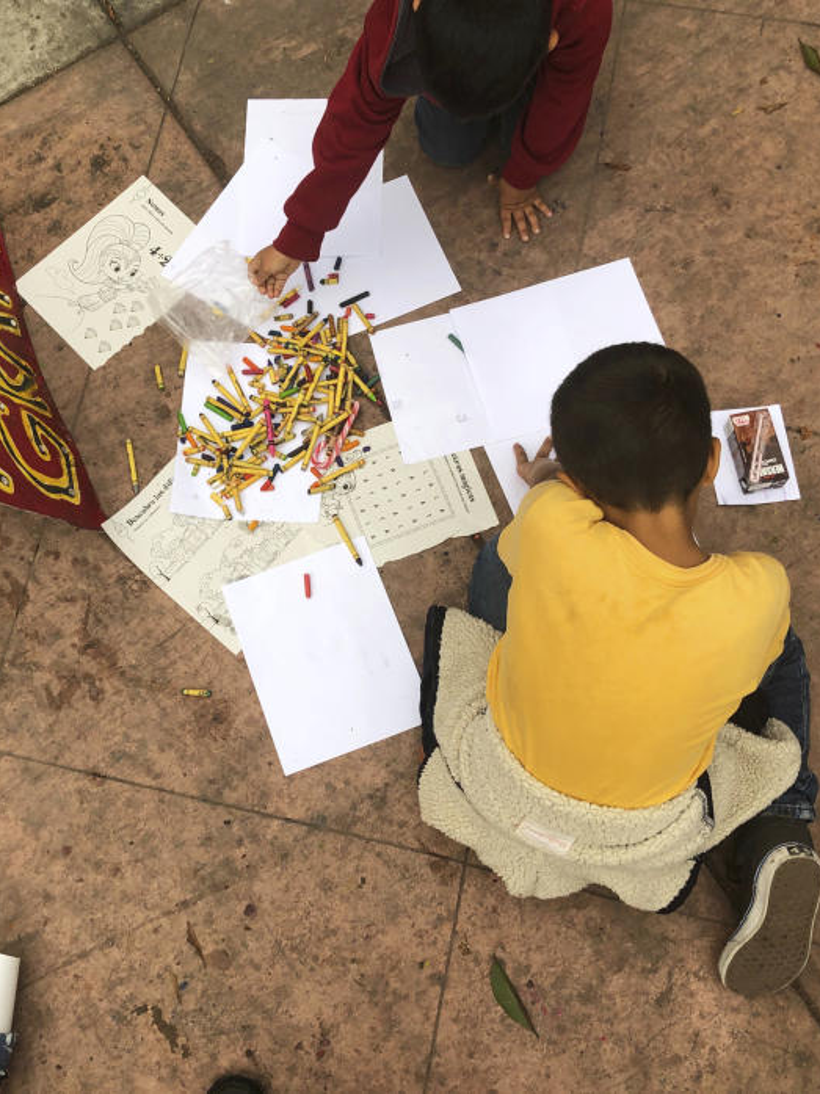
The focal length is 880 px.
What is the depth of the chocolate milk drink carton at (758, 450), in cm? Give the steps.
Opposite edges: (749, 409), (767, 490)
Actual size ≈ 21.5 cm
Apparent size = sqrt((767 - 749)^2 + (490 - 409)^2) = 83 px
Depth = focal length * actual size / apparent size = 880 * 21.5 / 83 = 228.0 cm
